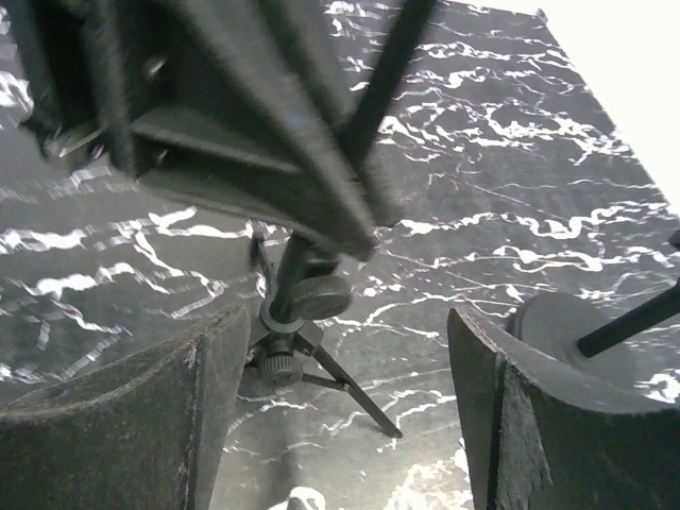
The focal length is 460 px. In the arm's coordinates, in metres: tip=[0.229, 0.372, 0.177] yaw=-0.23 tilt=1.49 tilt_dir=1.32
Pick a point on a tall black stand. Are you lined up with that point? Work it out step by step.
Tall black stand: at (308, 292)
Where the gripper would land, going straight down: (270, 438)
Gap right in the image ≈ -0.011 m, ignoring height (the point only appears right of the landing spot because of the viewpoint)
Gap up in the image ≈ 0.010 m
Image right, in the arm's axes = (cos(yaw), sin(yaw)) = (cos(-0.23), sin(-0.23)) = (0.974, -0.228)
Image up, in the arm's axes = (-sin(yaw), cos(yaw)) = (0.228, 0.974)
Move = gap right * image right + gap up * image up = -0.011 * (0.974, -0.228) + 0.010 * (0.228, 0.974) = (-0.008, 0.012) m
Target = tip + move = (0.229, 0.372) + (-0.008, 0.012) = (0.221, 0.384) m
Length of the move = sqrt((-0.008)^2 + 0.012^2) = 0.014 m
Lined up (within 0.02 m)? 0.014 < 0.02, so yes
